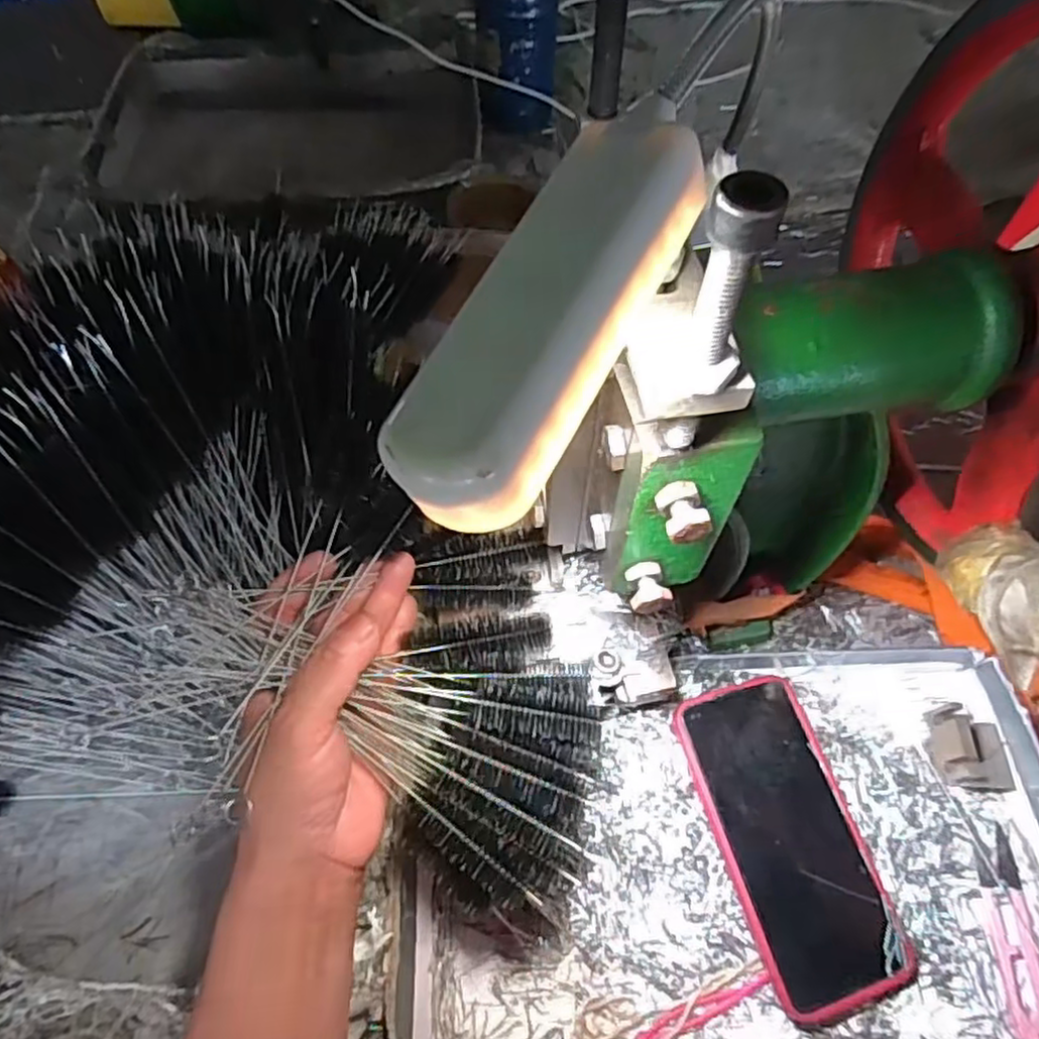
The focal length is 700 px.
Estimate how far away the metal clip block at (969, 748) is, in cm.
40.9
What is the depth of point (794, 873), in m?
0.376
